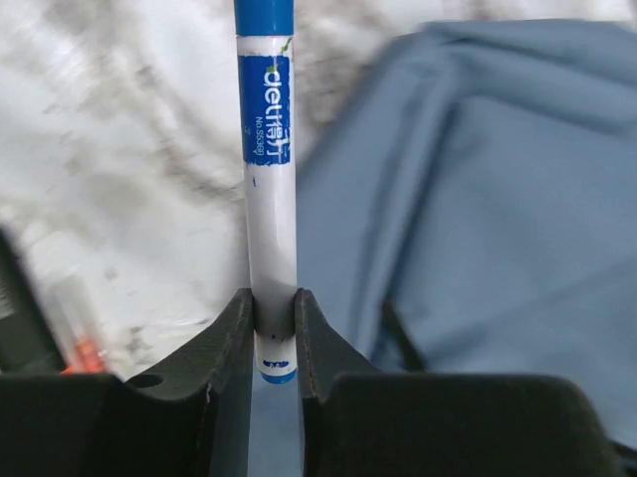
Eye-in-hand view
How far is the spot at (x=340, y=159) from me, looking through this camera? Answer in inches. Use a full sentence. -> The spot at (x=340, y=159) has a depth from the camera of 8.3 inches.
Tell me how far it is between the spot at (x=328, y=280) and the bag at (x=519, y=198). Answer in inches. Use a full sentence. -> Measured point to point, the spot at (x=328, y=280) and the bag at (x=519, y=198) are 4.0 inches apart.
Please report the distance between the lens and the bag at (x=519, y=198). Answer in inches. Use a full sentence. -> Relative to the camera, the bag at (x=519, y=198) sits at a depth of 8.5 inches.
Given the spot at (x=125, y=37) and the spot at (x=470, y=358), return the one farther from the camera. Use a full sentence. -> Of the spot at (x=125, y=37) and the spot at (x=470, y=358), the one farther from the camera is the spot at (x=470, y=358).
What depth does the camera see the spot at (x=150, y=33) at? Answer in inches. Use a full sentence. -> The camera sees the spot at (x=150, y=33) at a depth of 7.6 inches.
